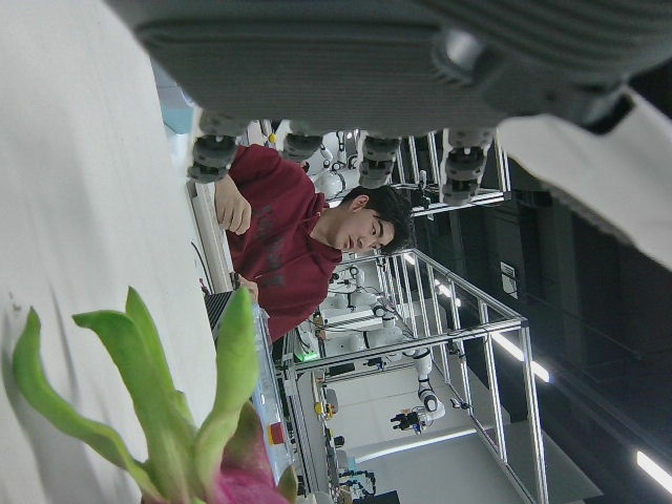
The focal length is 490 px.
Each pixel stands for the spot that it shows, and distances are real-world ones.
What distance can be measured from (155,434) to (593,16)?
0.21 meters

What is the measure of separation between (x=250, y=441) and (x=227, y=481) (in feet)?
0.09

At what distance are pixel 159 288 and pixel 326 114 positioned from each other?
0.34 meters

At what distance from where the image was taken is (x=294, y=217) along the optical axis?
140.5cm

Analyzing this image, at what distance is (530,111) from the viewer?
8.1 centimetres

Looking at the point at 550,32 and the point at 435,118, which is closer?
the point at 550,32

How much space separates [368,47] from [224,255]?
38.32 inches

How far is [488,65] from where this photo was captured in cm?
7.6

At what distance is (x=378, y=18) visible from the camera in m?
0.07

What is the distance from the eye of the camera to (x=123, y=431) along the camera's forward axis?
0.28 m

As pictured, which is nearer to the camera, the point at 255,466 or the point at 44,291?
the point at 44,291

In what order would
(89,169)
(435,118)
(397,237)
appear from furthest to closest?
1. (397,237)
2. (89,169)
3. (435,118)

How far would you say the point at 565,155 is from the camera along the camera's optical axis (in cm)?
8.7

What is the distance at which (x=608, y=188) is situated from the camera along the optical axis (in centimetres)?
8.7

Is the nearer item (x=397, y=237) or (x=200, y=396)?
(x=200, y=396)

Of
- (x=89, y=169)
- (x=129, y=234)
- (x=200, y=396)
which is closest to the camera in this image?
(x=89, y=169)

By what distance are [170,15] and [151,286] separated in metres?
0.33

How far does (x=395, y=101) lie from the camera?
88 millimetres

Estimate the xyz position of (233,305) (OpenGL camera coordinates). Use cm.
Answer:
(-3.9, -2.1, -18.3)

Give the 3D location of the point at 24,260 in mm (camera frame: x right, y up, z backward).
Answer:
(-142, -5, -219)

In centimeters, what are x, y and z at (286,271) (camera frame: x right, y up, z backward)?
(-14.7, -6.1, -138.6)

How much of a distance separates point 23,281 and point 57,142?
9.3cm

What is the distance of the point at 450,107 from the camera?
0.09 metres
